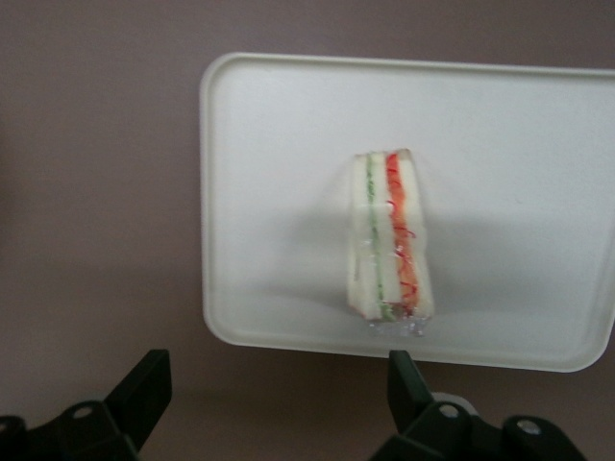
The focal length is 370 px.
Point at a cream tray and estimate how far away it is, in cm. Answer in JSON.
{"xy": [280, 193], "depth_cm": 33.8}
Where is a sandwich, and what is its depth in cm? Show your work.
Position in the image: (390, 240)
Opposite edges: (348, 246), (426, 237)
Span in the image = √((426 − 348)² + (246 − 237)²) = 79 px
True span ≈ 7.0 cm
Depth = focal length × true span / span in the image = 370 × 7.0 / 79 = 32.8 cm
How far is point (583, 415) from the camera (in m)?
0.366
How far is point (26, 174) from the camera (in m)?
0.354
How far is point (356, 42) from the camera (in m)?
0.306
